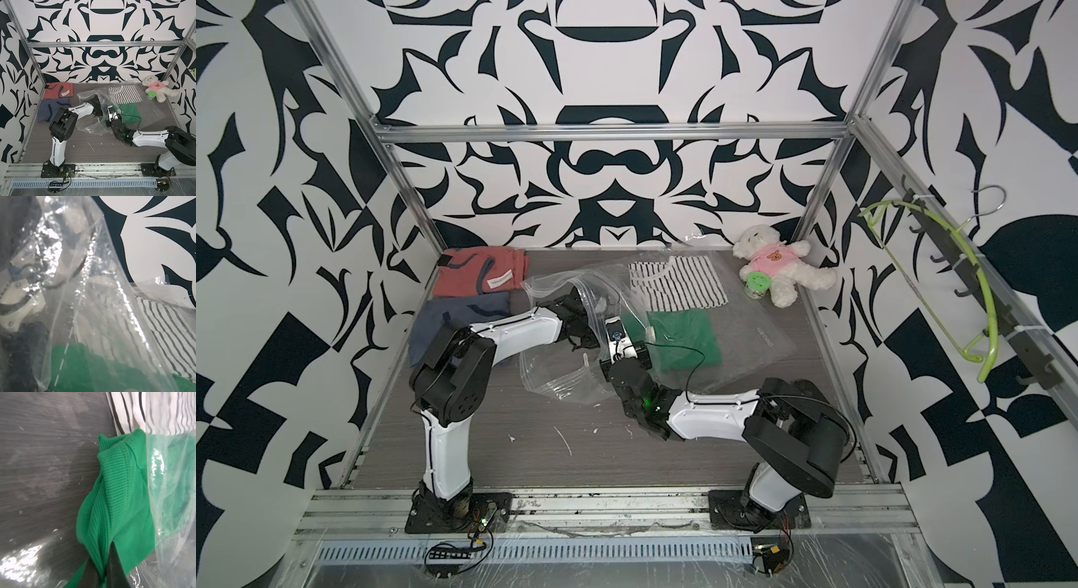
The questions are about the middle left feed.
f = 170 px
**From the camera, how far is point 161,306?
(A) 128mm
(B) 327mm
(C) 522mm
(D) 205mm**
(C)

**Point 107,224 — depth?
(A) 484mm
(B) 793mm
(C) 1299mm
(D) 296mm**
(A)

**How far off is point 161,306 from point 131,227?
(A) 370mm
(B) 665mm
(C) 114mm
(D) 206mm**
(D)

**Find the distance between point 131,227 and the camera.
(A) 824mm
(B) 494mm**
(B)

